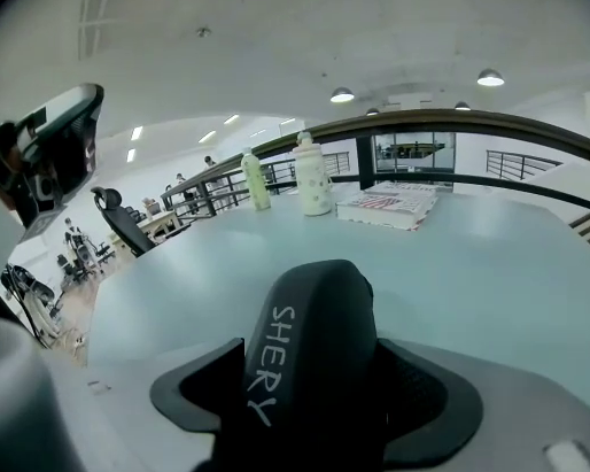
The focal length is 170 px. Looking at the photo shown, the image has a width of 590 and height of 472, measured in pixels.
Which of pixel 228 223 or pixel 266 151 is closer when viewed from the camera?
pixel 228 223

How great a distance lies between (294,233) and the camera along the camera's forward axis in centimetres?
36.9

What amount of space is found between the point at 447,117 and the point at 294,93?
4.952 m

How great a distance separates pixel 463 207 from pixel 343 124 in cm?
48.8

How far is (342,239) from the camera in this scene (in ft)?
0.987

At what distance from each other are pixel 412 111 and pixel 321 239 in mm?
536

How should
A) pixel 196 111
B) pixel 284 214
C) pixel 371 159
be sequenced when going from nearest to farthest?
pixel 284 214 → pixel 371 159 → pixel 196 111

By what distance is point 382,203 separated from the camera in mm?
323

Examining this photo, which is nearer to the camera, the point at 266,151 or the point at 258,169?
the point at 258,169

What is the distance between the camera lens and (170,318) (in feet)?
0.666

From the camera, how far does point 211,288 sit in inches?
9.82

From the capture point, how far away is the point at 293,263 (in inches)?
10.49

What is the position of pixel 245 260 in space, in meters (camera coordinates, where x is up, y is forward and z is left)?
(-0.043, 0.310, 0.091)

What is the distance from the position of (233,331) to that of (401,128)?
0.699 m

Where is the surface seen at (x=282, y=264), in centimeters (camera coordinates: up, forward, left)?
(-4.5, 26.9, 1.9)

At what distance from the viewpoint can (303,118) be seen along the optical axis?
4.931 m

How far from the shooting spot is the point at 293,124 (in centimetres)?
534.0

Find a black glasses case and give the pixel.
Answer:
[317, 353]
